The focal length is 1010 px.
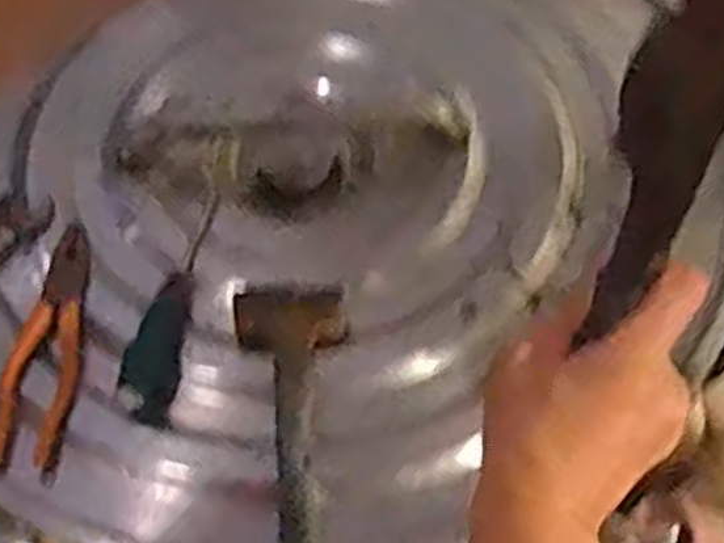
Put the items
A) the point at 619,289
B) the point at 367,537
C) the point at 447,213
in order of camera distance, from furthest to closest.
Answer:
the point at 447,213, the point at 367,537, the point at 619,289

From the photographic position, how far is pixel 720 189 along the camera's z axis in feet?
2.420

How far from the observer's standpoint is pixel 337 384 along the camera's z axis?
2.313ft

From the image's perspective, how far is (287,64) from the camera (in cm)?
88.8

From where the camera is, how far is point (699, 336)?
2.363ft

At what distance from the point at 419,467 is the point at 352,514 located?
57 millimetres

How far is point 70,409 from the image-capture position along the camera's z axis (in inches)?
27.74

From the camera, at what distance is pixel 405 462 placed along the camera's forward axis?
2.305 ft

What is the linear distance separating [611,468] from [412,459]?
0.264 metres

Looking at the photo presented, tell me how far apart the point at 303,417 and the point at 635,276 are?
0.294 m

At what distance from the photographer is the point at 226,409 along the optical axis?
724 millimetres

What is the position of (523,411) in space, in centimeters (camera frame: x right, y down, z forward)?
(7.5, 6.4, 46.9)

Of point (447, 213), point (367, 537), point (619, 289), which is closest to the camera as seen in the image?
point (619, 289)

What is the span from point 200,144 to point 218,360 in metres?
0.184

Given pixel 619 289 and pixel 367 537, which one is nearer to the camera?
pixel 619 289

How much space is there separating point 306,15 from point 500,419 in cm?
51.4

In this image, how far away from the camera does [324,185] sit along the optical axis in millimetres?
829

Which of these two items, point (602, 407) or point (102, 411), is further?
point (102, 411)

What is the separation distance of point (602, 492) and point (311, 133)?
449 millimetres

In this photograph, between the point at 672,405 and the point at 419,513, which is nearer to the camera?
the point at 672,405

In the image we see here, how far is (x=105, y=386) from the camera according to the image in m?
0.711

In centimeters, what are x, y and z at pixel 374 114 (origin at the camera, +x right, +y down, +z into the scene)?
(1.0, -12.7, 82.8)

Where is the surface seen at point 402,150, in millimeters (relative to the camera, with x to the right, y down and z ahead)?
(32, -99, 829)
